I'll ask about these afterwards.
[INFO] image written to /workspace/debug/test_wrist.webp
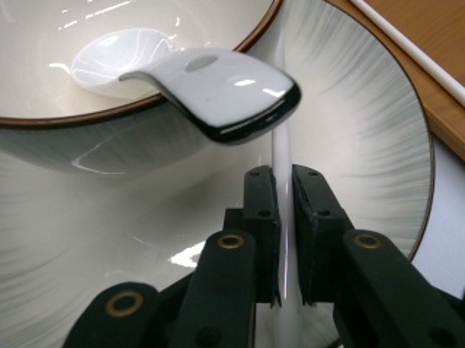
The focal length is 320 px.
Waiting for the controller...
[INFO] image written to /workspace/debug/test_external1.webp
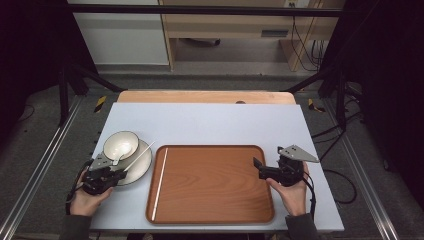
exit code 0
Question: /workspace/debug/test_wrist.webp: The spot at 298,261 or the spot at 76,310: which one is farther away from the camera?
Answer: The spot at 76,310.

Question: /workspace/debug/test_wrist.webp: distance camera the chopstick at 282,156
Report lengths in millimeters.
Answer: ~107mm.

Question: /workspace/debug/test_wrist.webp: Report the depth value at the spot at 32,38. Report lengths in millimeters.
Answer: ~122mm.

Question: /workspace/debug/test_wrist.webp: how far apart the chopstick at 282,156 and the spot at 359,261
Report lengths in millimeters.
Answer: ~52mm.

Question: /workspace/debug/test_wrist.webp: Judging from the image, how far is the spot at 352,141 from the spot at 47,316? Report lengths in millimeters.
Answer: ~131mm.

